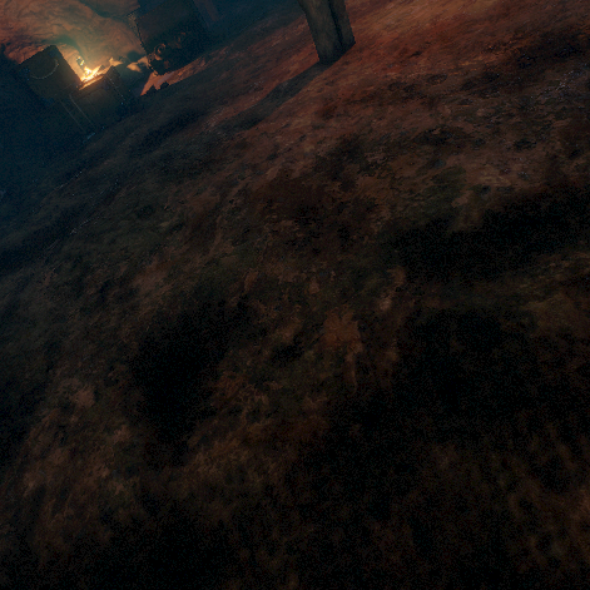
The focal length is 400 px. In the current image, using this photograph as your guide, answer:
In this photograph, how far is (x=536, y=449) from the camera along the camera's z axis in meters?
1.75

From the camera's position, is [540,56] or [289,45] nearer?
[540,56]

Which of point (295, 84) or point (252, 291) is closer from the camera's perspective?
point (252, 291)

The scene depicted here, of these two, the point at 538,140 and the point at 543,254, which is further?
the point at 538,140

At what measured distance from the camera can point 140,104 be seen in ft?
27.1

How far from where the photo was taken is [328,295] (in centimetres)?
274

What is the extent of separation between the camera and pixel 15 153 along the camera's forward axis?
9.51 metres

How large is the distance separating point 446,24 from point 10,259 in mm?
6617

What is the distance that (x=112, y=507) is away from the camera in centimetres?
234

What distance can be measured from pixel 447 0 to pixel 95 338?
5.86 metres

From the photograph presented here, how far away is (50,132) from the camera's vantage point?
28.7 ft

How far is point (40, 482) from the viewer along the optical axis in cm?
262

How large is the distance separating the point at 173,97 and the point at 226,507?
7665mm

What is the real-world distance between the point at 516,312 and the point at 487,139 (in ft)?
5.23

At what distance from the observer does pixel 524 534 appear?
162cm

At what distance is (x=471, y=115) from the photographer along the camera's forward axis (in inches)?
132

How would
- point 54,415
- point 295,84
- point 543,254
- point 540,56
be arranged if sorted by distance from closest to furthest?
1. point 543,254
2. point 54,415
3. point 540,56
4. point 295,84

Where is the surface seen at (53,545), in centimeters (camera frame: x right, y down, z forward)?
(-140, 144, 232)

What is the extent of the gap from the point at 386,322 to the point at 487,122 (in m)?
1.99

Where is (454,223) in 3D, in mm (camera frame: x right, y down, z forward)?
(1062, -492, 2758)

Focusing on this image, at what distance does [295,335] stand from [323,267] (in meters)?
0.57

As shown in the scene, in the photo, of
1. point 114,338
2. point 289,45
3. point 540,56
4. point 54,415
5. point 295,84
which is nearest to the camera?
point 54,415

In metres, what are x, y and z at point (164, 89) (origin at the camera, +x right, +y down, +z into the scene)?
(-2.97, -4.68, 8.61)
